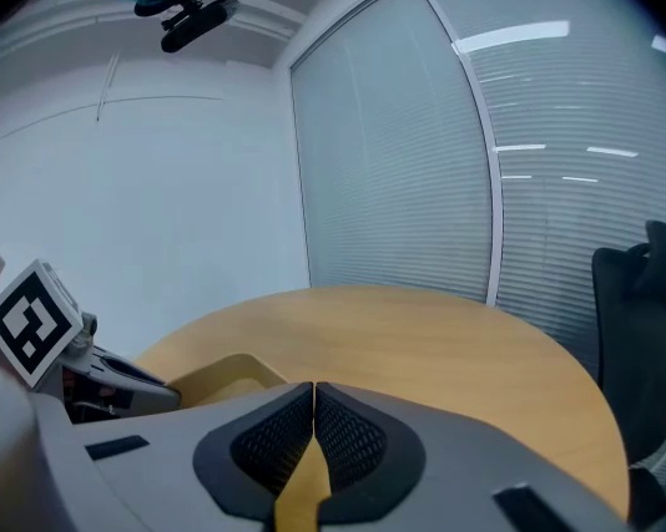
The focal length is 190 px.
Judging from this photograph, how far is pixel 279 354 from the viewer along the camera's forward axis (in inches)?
12.72

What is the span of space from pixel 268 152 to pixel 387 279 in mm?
1121

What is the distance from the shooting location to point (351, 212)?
92.0cm

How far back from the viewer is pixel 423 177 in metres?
0.652

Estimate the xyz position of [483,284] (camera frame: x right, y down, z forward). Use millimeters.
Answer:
(519, 52, 559)

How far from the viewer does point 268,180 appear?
3.865ft

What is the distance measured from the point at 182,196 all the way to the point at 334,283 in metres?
1.010

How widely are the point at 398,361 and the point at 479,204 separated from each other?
0.580 meters

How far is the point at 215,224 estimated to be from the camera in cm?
99.0

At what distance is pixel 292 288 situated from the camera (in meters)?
1.321

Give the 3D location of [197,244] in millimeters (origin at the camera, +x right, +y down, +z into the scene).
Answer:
(-764, -137, 931)

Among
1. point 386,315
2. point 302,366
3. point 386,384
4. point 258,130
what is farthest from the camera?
point 258,130

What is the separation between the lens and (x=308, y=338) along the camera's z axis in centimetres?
37.9

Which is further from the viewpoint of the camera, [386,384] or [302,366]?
[302,366]

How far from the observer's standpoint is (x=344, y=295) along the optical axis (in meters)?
0.653

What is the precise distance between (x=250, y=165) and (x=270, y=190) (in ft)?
0.681

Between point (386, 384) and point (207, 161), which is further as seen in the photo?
point (207, 161)

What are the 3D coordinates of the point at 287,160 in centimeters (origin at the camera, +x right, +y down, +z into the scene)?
(-29.0, -70.5, 115.8)

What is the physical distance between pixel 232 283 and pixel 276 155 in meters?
0.910

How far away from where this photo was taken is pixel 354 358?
0.305 metres

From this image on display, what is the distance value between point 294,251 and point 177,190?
80.4cm

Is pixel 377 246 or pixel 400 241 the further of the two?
pixel 377 246

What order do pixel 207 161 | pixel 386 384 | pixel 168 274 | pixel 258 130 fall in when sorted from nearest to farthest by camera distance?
pixel 386 384, pixel 168 274, pixel 207 161, pixel 258 130
